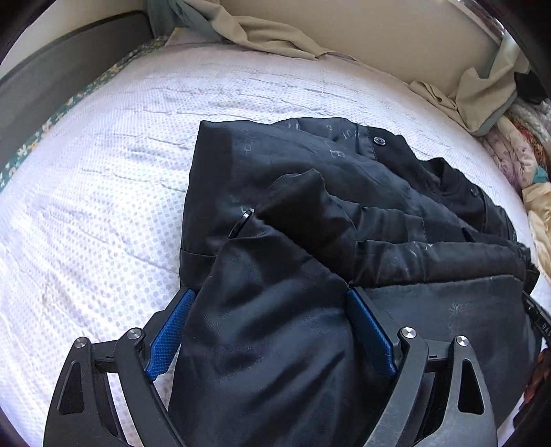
Input: How far away does the point at column 293, row 85 sit from the point where this was shot? Spell it out.
Output: thirty-one centimetres
Input: How far away does the white bed at column 103, row 179 sit from the point where this was shot? Spell it out.
Output: seventeen centimetres
Input: How far away does the large black jacket at column 327, row 206 sit from the point where this was shot? Spell it out.
Output: ten centimetres
Input: How far away does the point at column 122, row 183 sit from the point where this was shot? Spell it out.
Output: seventeen centimetres
Input: How far away does the point at column 378, row 67 sit from the point where this was shot? Spell it out.
Output: fifty-three centimetres
Input: How far away does the point at column 358, row 184 sit from the point where this was shot? Spell it out.
Output: thirteen centimetres
Input: Can you see whether the point at column 153, row 234 or the point at column 372, row 320 is farther from the camera?
Output: the point at column 153, row 234
